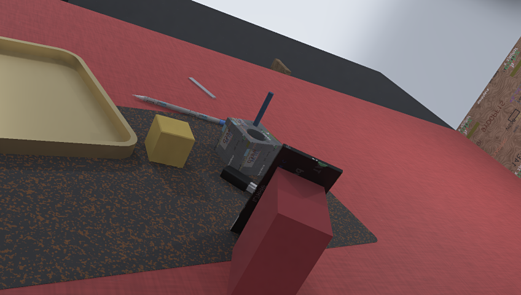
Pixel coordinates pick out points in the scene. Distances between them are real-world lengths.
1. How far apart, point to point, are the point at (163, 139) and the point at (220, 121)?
about 7.9 inches
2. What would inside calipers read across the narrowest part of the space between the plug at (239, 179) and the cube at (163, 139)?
about 2.0 inches
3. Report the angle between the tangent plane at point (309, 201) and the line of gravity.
about 90°
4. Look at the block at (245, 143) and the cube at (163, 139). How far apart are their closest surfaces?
about 2.6 inches
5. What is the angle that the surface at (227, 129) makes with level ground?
about 90°
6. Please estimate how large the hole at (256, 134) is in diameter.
about 1.1 inches
